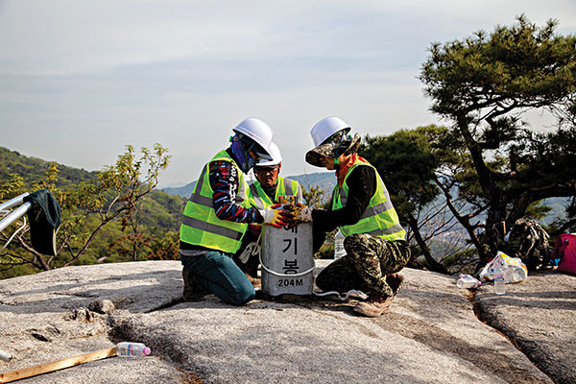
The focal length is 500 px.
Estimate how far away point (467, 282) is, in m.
5.988
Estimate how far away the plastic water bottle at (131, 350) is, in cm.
336.3
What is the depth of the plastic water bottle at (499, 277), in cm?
565.8
